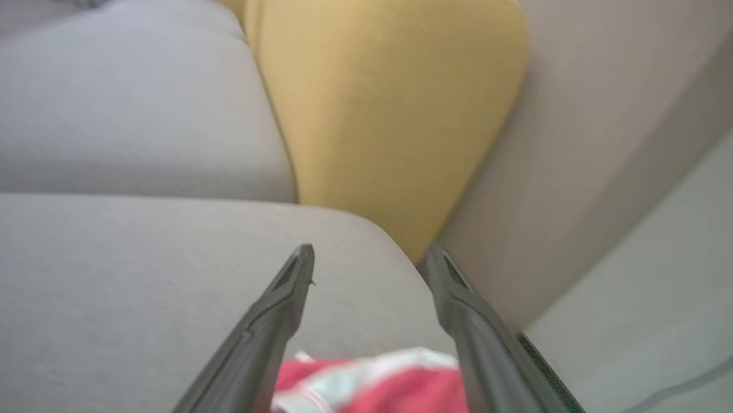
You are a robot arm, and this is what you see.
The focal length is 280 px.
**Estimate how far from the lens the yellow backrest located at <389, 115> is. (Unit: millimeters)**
398 millimeters

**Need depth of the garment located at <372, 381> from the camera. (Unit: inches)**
5.9 inches

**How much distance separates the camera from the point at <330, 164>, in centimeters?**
44.4 centimeters

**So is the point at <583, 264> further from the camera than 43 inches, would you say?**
no

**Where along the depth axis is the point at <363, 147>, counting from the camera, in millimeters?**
420 millimeters

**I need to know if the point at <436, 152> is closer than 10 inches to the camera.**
no

